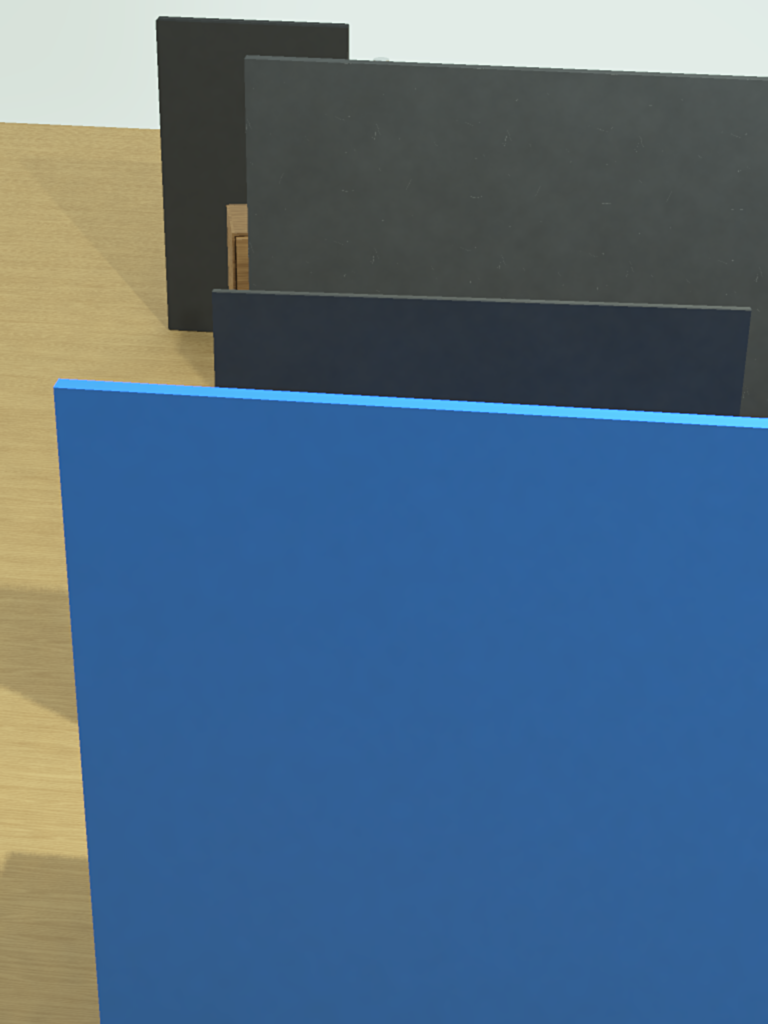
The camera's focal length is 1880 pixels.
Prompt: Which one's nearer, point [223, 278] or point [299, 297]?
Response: point [299, 297]

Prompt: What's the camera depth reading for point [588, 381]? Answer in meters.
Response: 2.11 m

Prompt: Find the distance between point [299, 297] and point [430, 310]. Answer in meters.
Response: 0.15 m

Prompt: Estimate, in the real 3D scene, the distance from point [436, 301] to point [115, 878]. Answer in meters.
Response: 0.71 m

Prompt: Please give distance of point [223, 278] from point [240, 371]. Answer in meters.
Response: 2.97 m

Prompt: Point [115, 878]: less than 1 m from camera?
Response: no

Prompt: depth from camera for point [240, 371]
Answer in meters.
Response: 2.12 m

